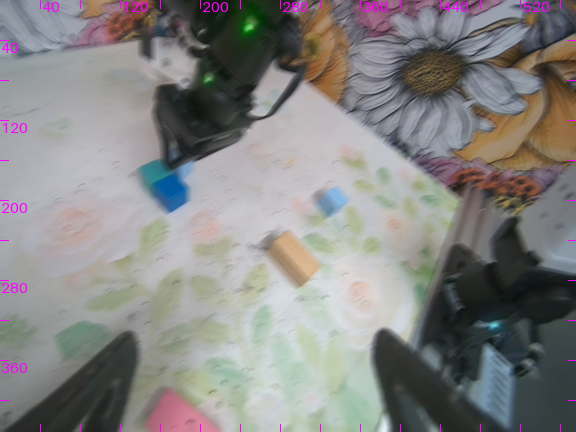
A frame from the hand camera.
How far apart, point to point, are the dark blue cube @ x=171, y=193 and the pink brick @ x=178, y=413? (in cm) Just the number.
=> 21.0
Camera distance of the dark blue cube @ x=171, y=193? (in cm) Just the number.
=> 28.7
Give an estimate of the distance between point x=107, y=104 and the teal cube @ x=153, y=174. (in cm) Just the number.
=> 18.7
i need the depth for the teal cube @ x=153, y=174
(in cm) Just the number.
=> 29.0
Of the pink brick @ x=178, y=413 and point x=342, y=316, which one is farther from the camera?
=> point x=342, y=316
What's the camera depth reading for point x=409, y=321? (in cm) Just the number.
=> 35.5
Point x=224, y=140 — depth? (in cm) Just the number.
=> 27.4
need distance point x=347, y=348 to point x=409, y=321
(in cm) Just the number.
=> 10.7
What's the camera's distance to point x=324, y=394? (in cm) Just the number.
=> 26.8
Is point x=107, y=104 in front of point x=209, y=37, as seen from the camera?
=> no
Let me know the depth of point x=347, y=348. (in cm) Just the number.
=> 30.3
